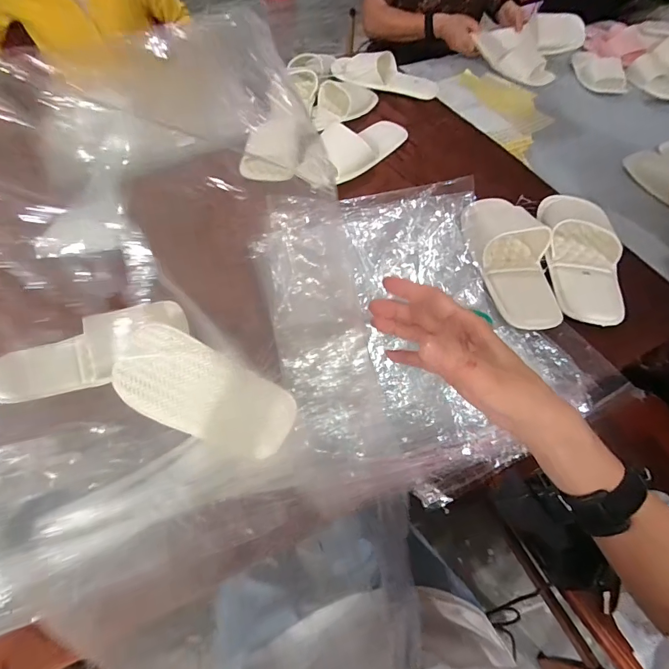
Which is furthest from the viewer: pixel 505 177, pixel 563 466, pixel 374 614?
pixel 505 177

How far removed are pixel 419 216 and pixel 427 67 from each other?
1057 millimetres

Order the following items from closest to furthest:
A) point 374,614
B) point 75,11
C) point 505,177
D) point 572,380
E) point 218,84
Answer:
point 572,380
point 374,614
point 505,177
point 218,84
point 75,11

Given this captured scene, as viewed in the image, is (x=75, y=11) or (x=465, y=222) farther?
(x=75, y=11)

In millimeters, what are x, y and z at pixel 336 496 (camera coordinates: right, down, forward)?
(2, 171, 419)

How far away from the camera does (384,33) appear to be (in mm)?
1353

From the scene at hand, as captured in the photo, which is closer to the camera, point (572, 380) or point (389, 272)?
point (572, 380)

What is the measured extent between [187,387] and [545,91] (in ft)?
4.558

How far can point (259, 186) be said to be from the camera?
75.2 centimetres

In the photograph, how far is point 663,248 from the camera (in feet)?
2.634

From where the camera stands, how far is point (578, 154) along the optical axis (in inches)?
38.54

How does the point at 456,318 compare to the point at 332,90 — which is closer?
the point at 456,318

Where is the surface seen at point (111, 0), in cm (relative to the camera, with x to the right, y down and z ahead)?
(-55.6, -83.3, 99.4)

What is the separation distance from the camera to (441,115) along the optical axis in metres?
0.870

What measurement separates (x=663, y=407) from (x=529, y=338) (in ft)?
1.811

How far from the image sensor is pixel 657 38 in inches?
52.57

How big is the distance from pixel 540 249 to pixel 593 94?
0.882 meters

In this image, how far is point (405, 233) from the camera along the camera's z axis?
56.5 cm

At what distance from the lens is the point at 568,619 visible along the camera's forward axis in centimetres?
76.7

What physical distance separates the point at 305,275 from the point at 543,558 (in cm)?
62.3

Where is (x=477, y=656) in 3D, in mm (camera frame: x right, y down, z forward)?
(162, 365, 452)

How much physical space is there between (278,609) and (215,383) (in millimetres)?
368

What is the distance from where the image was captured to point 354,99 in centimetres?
86.5
